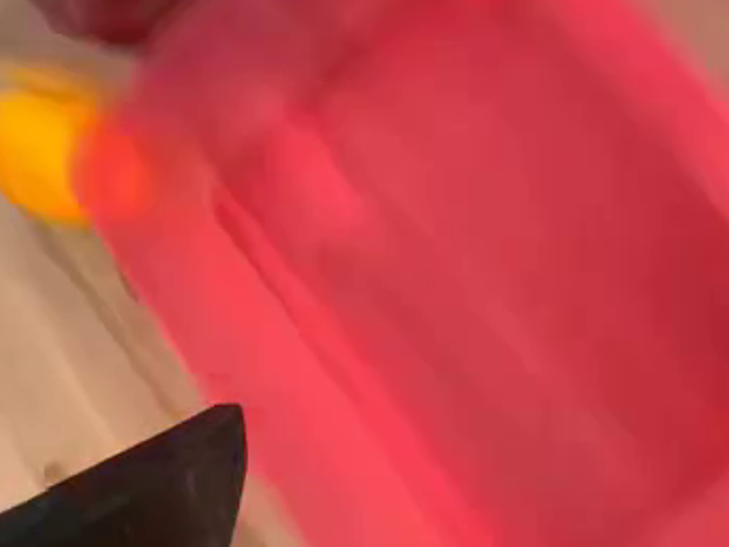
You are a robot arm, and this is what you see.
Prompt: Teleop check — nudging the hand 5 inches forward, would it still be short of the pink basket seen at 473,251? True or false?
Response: True

